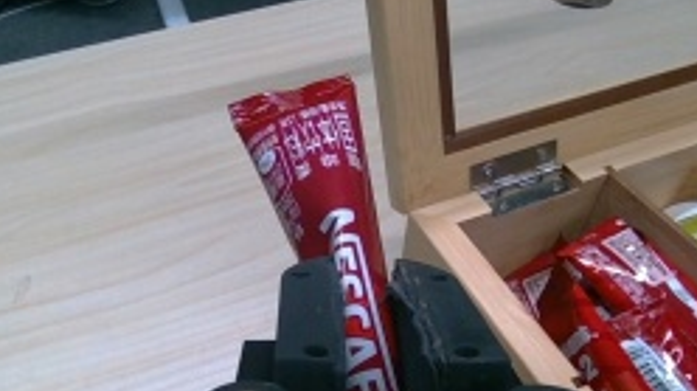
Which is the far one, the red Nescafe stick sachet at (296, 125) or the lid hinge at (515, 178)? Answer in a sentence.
In this photo, of the red Nescafe stick sachet at (296, 125) and the lid hinge at (515, 178), the more distant one is the lid hinge.
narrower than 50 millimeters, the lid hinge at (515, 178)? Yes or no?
yes
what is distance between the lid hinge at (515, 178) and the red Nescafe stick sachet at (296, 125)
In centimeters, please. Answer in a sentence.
Taking depth into account, the lid hinge at (515, 178) and the red Nescafe stick sachet at (296, 125) are 13.2 centimeters apart.
